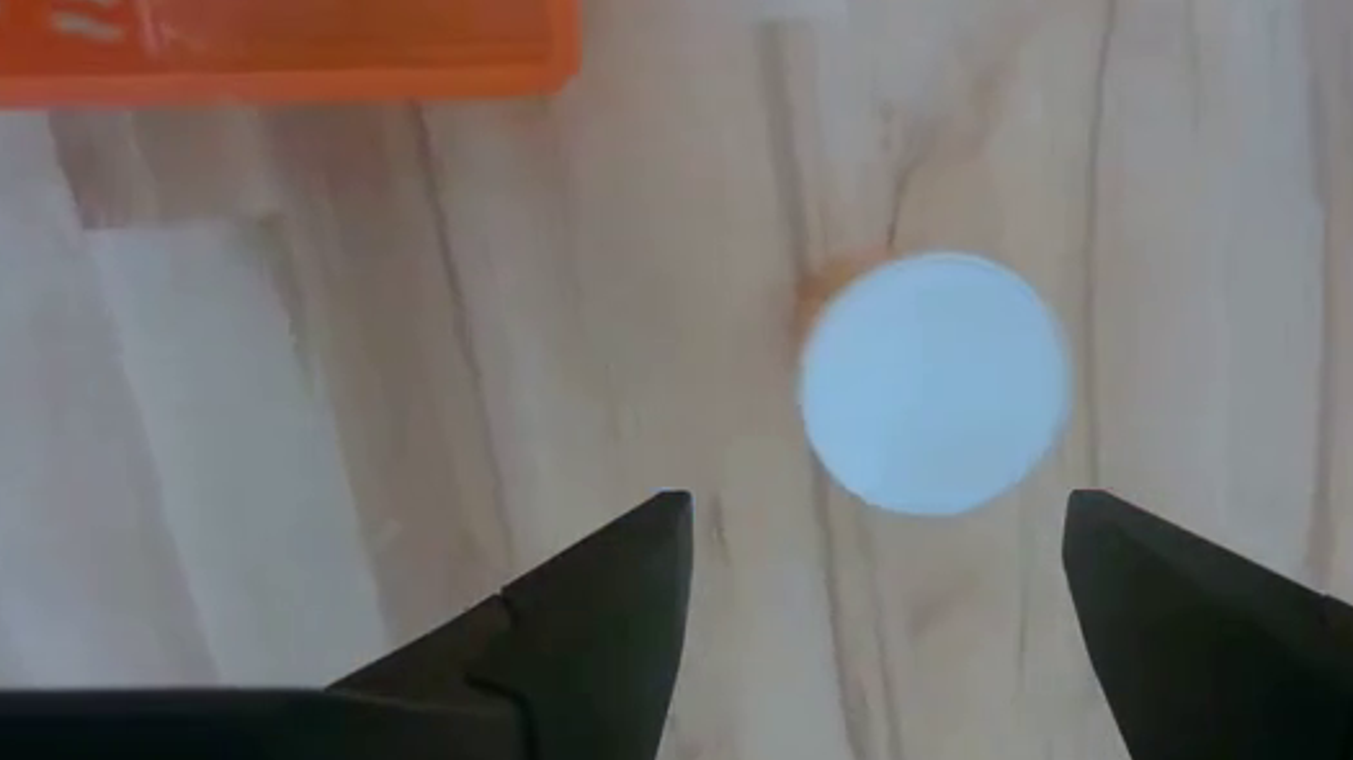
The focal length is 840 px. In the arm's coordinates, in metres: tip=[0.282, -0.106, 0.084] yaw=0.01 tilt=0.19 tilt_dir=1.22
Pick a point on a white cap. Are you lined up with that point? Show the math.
White cap: at (934, 364)
Going straight down, the gripper lands at: (854, 458)
Error right in the image ≈ 0.012 m
Error up in the image ≈ 0.016 m
Image right, in the arm's axes = (cos(yaw), sin(yaw)) = (cos(0.01), sin(0.01)) = (1.000, 0.010)
Image up, in the arm's axes = (-sin(yaw), cos(yaw)) = (-0.010, 1.000)
Move = error right × image right + error up × image up = 0.012 × (1.000, 0.010) + 0.016 × (-0.010, 1.000) = (0.012, 0.016) m
New position = tip + move = (0.282, -0.106) + (0.012, 0.016) = (0.294, -0.090) m
Length of the move = √(0.012² + 0.016²) = 0.02000 m
Lined up (within 0.02 m)? 0.02000 ≥ 0.02, so no
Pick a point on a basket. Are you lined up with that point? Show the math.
Basket: at (143, 3)
Going straight down, the gripper lands at: (854, 458)
Error right in the image ≈ -0.144 m
Error up in the image ≈ 0.084 m
Image right, in the arm's axes = (cos(yaw), sin(yaw)) = (cos(0.01), sin(0.01)) = (1.000, 0.010)
Image up, in the arm's axes = (-sin(yaw), cos(yaw)) = (-0.010, 1.000)
Move = error right × image right + error up × image up = -0.144 × (1.000, 0.010) + 0.084 × (-0.010, 1.000) = (-0.145, 0.083) m
New position = tip + move = (0.282, -0.106) + (-0.145, 0.083) = (0.137, -0.023) m
Length of the move = √((-0.145)² + 0.083²) = 0.167 m
Lined up (within 0.02 m)? 0.167 ≥ 0.02, so no
